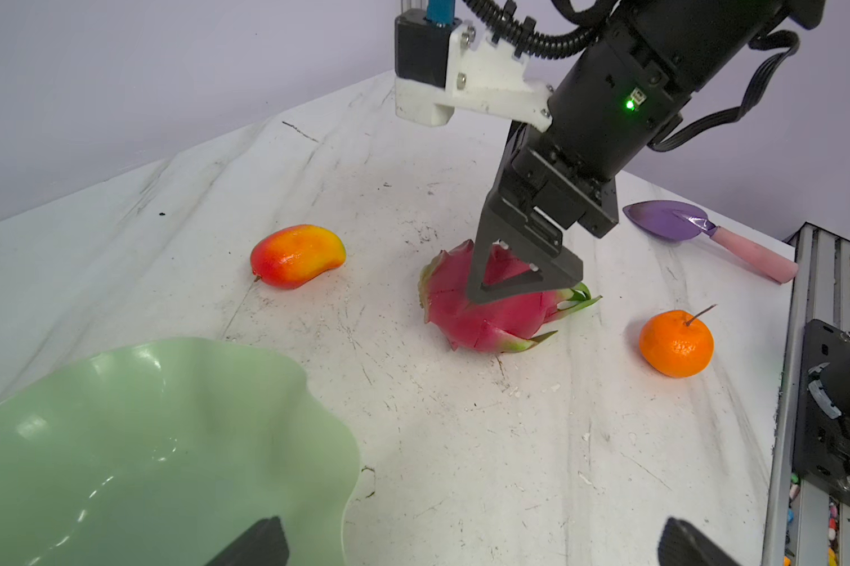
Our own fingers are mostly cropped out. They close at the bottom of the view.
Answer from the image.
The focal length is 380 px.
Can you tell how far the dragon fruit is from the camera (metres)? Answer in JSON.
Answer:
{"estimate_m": 0.297}
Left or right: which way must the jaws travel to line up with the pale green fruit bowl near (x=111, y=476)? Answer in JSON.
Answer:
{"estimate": "left"}
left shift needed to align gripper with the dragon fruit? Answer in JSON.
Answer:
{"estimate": false}
